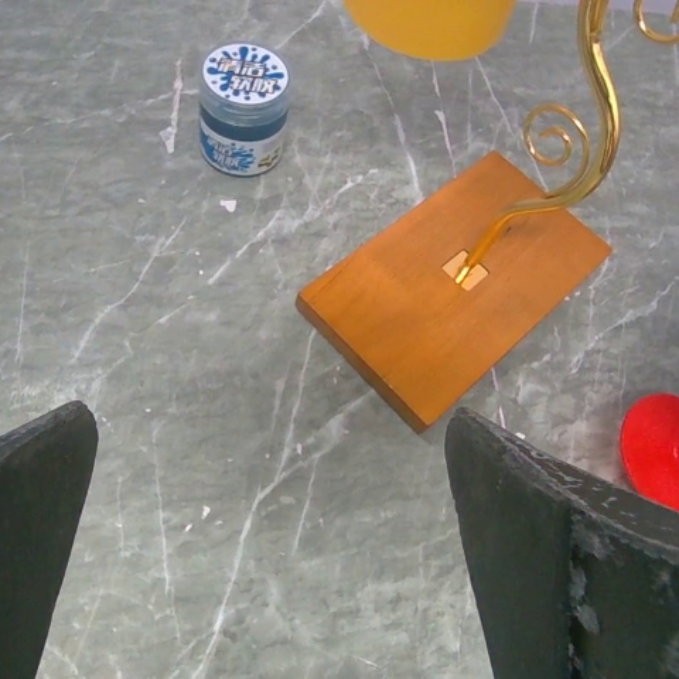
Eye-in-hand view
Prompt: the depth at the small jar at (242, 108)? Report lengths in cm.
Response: 40.5 cm

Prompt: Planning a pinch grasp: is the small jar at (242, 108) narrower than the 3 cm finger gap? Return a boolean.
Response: False

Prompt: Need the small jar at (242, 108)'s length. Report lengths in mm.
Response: 90 mm

